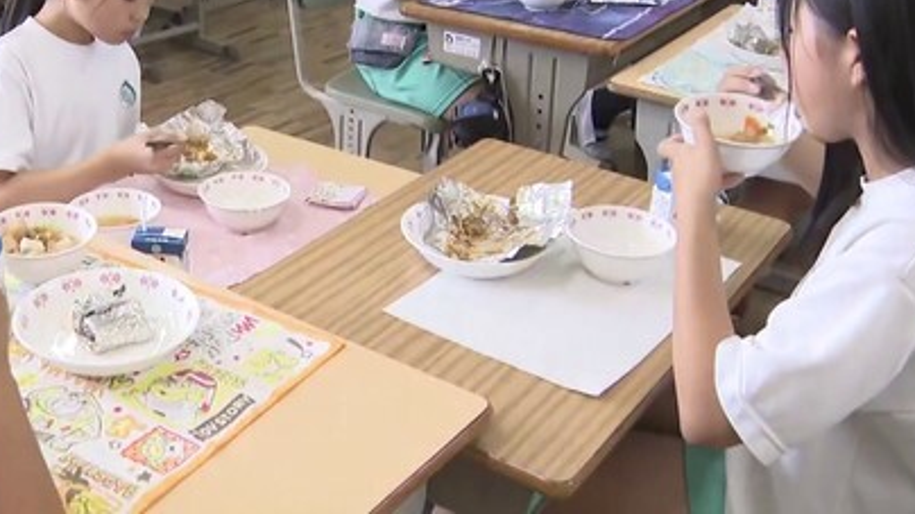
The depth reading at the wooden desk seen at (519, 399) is two hundred centimetres.
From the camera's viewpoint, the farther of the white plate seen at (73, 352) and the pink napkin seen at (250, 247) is the pink napkin.
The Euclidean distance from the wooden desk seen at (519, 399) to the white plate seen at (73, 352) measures fifty-one centimetres.
